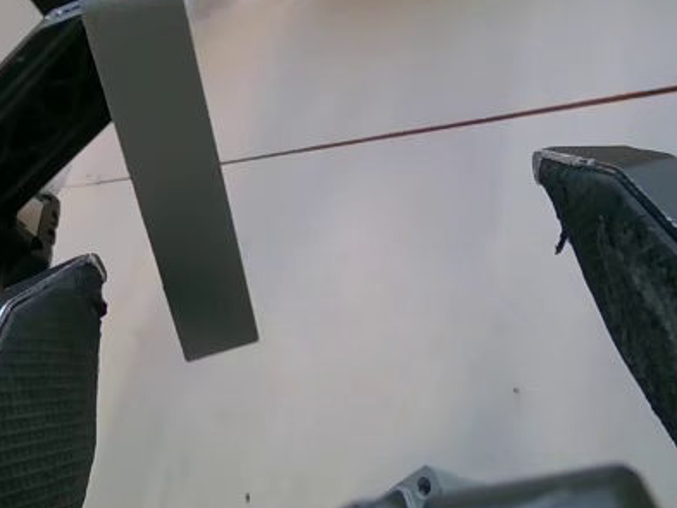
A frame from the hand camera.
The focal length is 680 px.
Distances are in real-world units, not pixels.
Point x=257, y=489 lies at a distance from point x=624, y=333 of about 19 centimeters.
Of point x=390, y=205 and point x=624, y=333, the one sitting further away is point x=390, y=205.
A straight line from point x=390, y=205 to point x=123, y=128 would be 18 centimeters long.
